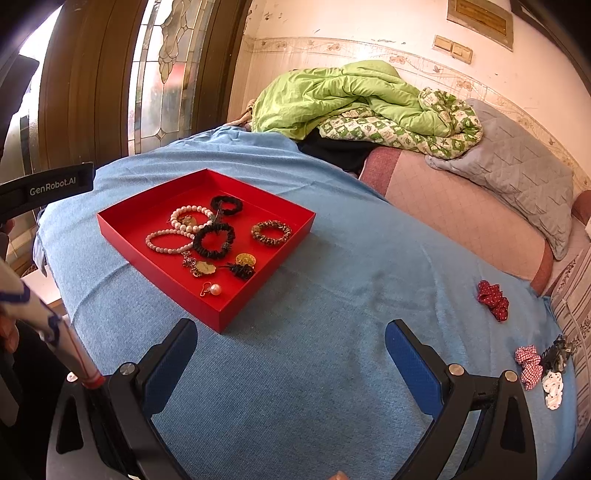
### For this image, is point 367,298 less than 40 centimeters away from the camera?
Yes.

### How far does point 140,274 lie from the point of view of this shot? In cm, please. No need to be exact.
22 centimeters.

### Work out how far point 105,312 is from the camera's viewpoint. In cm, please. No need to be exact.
17 centimeters.

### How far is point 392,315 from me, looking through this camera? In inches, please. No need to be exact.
11 inches.

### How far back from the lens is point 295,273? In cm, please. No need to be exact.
29 centimeters.

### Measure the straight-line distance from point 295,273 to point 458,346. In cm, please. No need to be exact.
26 centimeters.

